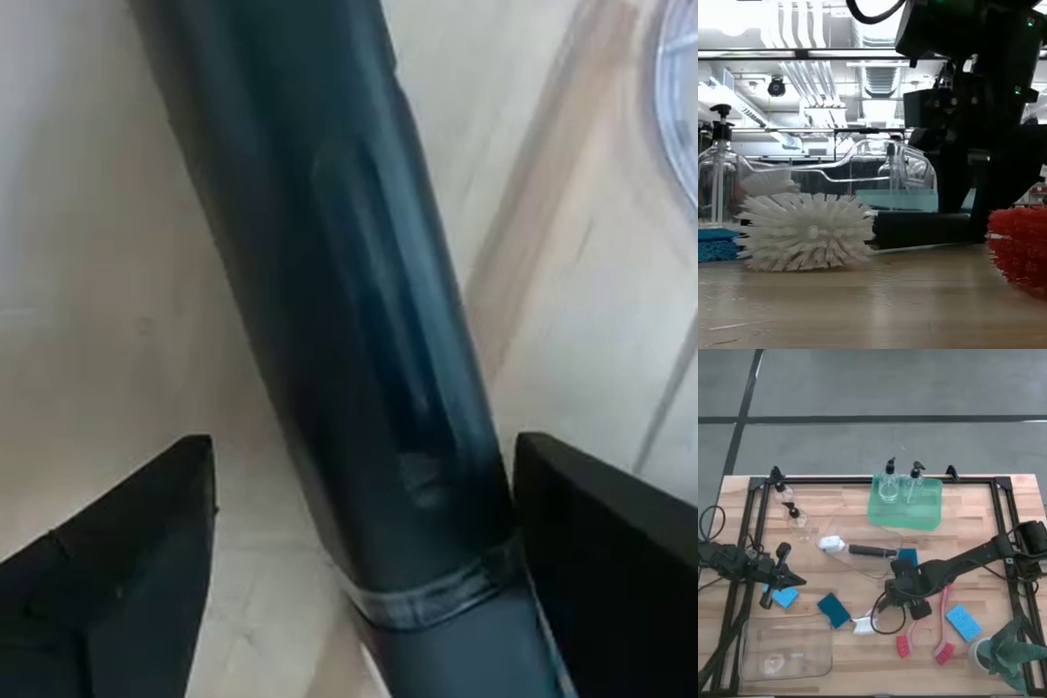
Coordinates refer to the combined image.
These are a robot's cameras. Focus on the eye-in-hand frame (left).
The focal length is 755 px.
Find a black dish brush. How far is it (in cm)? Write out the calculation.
Pixel: (361, 398)
Opposite edges: (263, 377), (462, 308)
Size in the image = √((462 - 263)² + (377 - 308)²) = 211 px
Physical size ≈ 3.0 cm
Distance from the camera = focal length × physical size / size in the image = 755 × 3.0 / 211 = 10.7 cm
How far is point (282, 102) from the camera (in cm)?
9.4
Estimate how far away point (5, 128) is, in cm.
10.9
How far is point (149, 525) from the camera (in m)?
0.08
